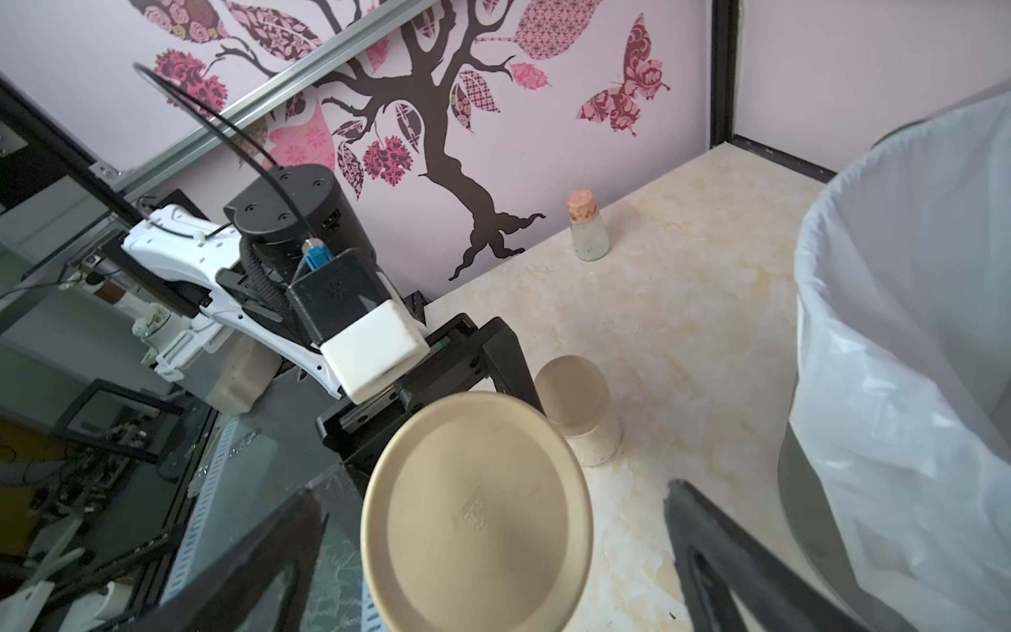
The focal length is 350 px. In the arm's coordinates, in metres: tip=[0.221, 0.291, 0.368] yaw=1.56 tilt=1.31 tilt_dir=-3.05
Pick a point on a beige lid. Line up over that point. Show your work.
Beige lid: pixel (475, 514)
Going straight down, the gripper lands at: (534, 549)
Offset right in the image: about -0.018 m
Offset up in the image: about 0.010 m
Image right, in the arm's axes = (cos(yaw), sin(yaw)) = (cos(1.56), sin(1.56)) = (0.011, 1.000)
Image up, in the arm's axes = (-sin(yaw), cos(yaw)) = (-1.000, 0.011)
Move = offset right * image right + offset up * image up = -0.018 * (0.011, 1.000) + 0.010 * (-1.000, 0.011) = (-0.010, -0.018) m
Target = tip + move = (0.221, 0.291) + (-0.010, -0.018) = (0.211, 0.273) m
Distance to move = sqrt((-0.010)^2 + (-0.018)^2) = 0.021 m
Already lined up (within 0.02 m)? 0.021 >= 0.02, so no
